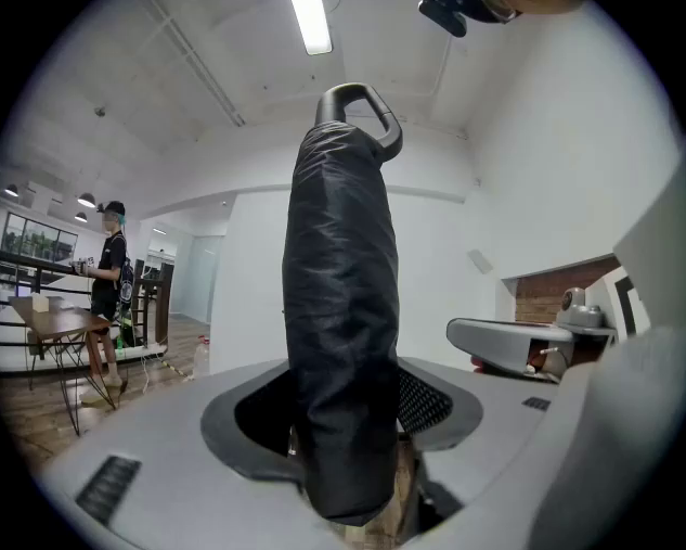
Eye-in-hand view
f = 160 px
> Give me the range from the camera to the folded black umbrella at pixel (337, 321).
The camera is 0.07 m from the folded black umbrella at pixel (337, 321).
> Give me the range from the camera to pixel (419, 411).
The camera is 0.07 m from pixel (419, 411).
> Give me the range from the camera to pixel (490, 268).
The camera is 1.10 m from pixel (490, 268).
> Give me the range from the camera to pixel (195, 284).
The camera is 3.09 m from pixel (195, 284).
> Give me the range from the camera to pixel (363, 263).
The camera is 0.08 m from pixel (363, 263).
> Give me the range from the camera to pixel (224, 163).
The camera is 1.84 m from pixel (224, 163).
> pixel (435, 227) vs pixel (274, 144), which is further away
Pixel (274, 144) is further.
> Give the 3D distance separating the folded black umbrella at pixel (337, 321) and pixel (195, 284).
It's about 4.60 m.
